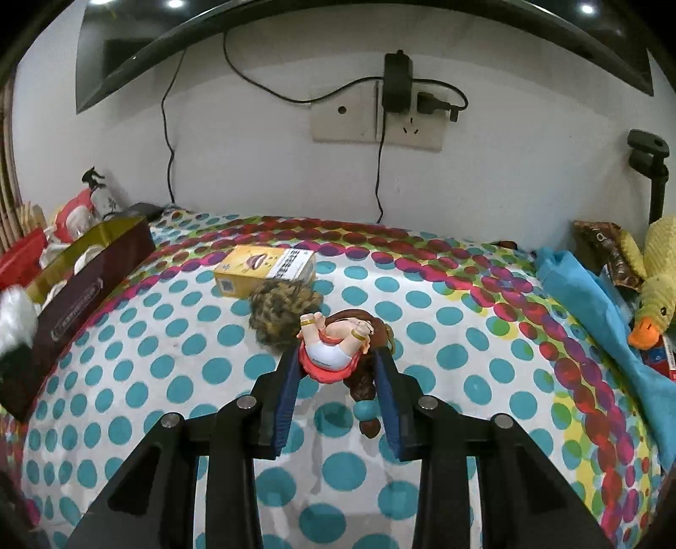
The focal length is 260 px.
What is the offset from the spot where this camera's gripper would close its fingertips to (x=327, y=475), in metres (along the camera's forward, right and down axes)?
(-0.012, -0.007, 0.069)

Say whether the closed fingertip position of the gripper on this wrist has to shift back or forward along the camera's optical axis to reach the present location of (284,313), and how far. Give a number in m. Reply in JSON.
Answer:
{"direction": "forward", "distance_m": 0.032}

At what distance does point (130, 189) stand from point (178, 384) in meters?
0.556

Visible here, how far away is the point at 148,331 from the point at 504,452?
0.893 ft

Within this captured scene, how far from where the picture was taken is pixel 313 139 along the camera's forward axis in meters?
0.311

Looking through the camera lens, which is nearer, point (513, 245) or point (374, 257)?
point (374, 257)

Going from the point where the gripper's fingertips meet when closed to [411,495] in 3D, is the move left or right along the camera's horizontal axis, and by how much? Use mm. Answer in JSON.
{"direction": "right", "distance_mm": 40}

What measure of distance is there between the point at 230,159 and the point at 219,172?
3.3 centimetres

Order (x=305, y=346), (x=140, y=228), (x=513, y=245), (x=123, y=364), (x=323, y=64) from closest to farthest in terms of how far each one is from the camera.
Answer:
(x=305, y=346) → (x=123, y=364) → (x=323, y=64) → (x=140, y=228) → (x=513, y=245)

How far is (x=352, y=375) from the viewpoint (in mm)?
112

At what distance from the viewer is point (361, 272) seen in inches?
10.60

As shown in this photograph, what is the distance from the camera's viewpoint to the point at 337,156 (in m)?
0.319

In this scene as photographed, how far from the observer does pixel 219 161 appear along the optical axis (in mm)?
360

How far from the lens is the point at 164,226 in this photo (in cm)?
38.9

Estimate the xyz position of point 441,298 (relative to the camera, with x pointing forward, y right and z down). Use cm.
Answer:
(23.4, 9.9, 1.1)

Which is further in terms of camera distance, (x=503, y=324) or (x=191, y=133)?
(x=191, y=133)

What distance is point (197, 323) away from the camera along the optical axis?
0.210 meters

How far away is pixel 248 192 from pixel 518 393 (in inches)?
17.08

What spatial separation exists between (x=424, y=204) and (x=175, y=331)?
33.2cm

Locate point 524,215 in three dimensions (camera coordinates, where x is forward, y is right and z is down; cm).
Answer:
(28.9, 26.6, -10.2)

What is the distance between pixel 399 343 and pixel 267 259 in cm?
13.9

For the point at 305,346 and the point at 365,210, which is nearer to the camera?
the point at 305,346

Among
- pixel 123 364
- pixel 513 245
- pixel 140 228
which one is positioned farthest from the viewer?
pixel 513 245

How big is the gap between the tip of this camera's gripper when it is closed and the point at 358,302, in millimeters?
107

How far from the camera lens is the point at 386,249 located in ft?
1.003

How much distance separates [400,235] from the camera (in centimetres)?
33.6

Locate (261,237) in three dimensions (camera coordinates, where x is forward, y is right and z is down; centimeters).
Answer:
(33.6, -10.2, -6.7)
